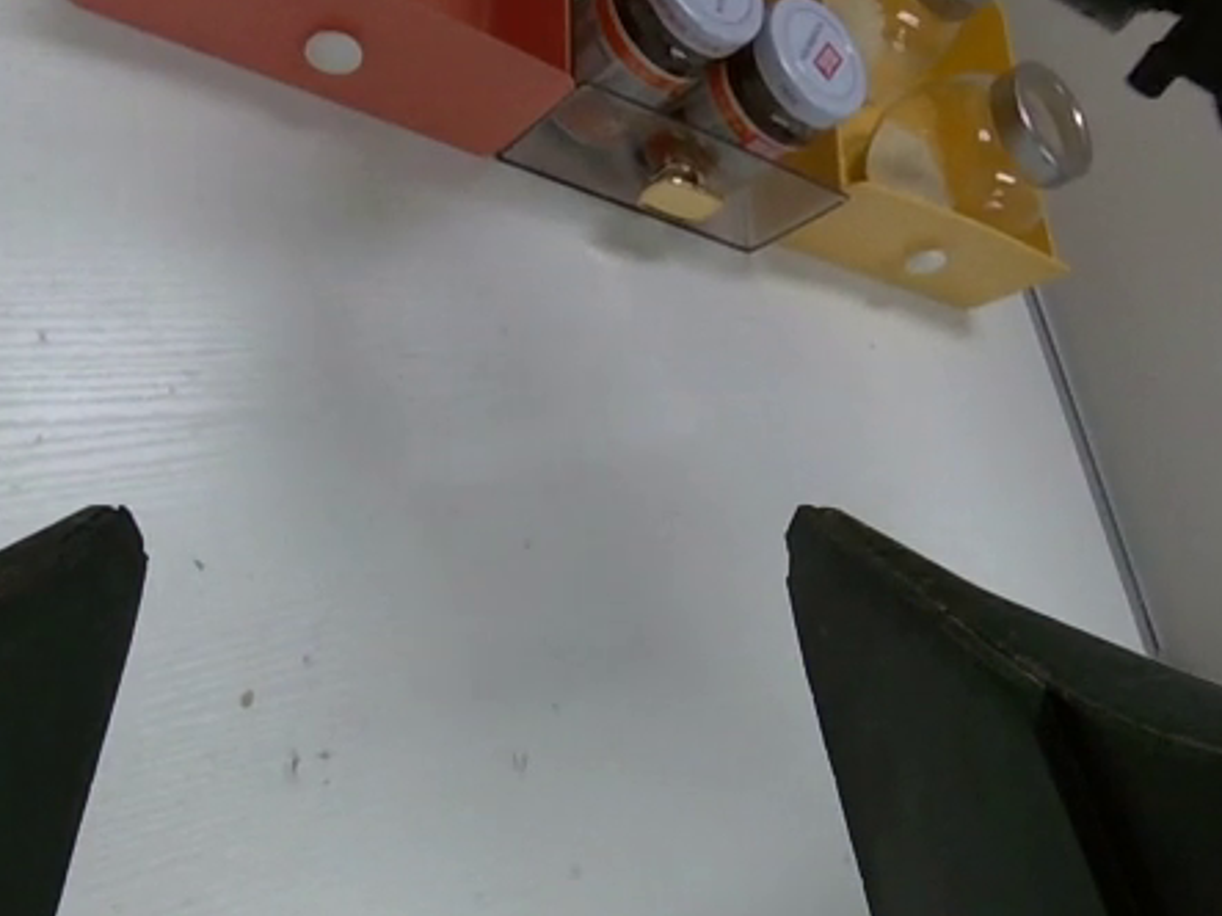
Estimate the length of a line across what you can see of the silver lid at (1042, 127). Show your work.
Actual size: about 6.5 cm
Edges: (1013, 68), (1069, 180)
Size in the image = sqrt((1069 - 1013)^2 + (180 - 68)^2) = 125 px
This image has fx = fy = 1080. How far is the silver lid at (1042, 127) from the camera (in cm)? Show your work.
Depth = focal length * actual size / size in the image = 1080 * 6.5 / 125 = 56.2 cm
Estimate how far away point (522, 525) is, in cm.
43.3
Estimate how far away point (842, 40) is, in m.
0.49
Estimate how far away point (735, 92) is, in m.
0.48
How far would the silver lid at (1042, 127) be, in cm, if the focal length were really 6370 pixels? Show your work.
Depth = focal length * actual size / size in the image = 6370 * 6.5 / 125 = 331.2 cm
